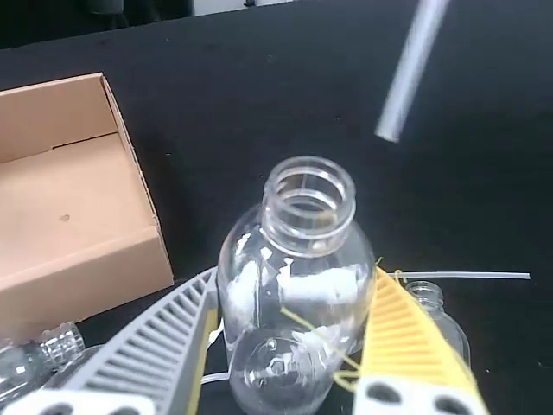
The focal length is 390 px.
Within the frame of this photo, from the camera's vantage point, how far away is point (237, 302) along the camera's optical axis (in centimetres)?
10.3

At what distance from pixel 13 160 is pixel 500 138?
1.284ft

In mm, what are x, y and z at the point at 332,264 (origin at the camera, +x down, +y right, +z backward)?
(15, 16, -95)

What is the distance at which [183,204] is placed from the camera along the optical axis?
0.284 m

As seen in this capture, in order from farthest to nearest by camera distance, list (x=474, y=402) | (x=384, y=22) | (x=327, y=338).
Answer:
(x=384, y=22) > (x=327, y=338) > (x=474, y=402)

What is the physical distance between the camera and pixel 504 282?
0.248 m

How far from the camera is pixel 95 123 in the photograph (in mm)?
298

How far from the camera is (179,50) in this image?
0.410 m

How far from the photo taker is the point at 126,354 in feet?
0.282

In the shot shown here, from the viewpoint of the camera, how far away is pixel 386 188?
0.972 ft

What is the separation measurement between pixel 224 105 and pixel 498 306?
26.1cm

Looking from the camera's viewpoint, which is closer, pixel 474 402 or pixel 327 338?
pixel 474 402

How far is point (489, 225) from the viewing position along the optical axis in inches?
10.88

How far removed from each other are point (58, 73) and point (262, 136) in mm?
216

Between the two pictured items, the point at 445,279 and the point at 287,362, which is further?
the point at 445,279

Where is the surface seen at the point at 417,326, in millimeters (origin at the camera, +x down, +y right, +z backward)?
(30, 36, -94)

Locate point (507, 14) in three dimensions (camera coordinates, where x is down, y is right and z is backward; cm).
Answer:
(-22.5, 28.9, -46.9)

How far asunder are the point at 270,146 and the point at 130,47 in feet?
0.670

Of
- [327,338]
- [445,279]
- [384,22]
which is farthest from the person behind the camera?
[384,22]

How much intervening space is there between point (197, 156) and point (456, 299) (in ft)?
0.691

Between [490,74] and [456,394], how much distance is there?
1.321ft

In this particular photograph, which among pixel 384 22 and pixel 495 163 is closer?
pixel 495 163

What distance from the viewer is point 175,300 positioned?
10.6 cm
